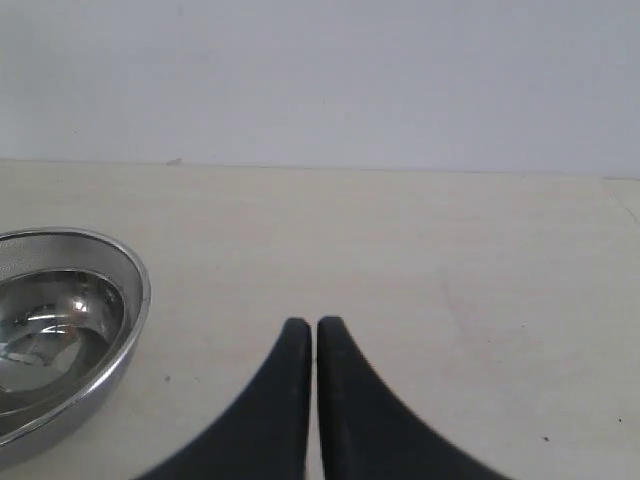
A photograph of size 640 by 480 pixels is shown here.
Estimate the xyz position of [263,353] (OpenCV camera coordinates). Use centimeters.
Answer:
(-4.6, 11.4, 41.8)

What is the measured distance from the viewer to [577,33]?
1.852 feet

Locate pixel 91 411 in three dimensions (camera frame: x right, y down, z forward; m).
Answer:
(-0.151, 0.128, 0.330)

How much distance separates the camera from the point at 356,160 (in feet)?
2.211

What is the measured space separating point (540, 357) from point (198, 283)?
31.7 cm

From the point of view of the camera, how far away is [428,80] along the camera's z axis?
1.984ft

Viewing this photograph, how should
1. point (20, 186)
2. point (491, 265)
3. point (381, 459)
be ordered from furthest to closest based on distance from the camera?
point (20, 186)
point (491, 265)
point (381, 459)

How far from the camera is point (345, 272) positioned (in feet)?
1.649

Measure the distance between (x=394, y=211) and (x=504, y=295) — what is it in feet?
0.548

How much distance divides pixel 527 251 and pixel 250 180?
345 millimetres

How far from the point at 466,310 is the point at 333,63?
0.329m

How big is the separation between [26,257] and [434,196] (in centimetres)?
44.6

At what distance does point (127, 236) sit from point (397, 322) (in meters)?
0.307

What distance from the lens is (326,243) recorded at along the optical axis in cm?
54.0

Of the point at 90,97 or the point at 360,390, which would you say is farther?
the point at 90,97

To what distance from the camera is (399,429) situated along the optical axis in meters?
0.070

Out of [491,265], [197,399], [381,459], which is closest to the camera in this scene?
[381,459]

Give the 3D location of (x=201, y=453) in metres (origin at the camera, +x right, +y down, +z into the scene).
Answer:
(-0.015, 0.030, 0.064)

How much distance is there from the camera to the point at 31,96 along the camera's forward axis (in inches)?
25.50

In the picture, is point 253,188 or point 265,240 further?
point 253,188

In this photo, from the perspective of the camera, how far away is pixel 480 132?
2.103 ft

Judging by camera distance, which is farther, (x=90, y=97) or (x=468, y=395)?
(x=90, y=97)

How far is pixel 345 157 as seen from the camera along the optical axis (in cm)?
67.3
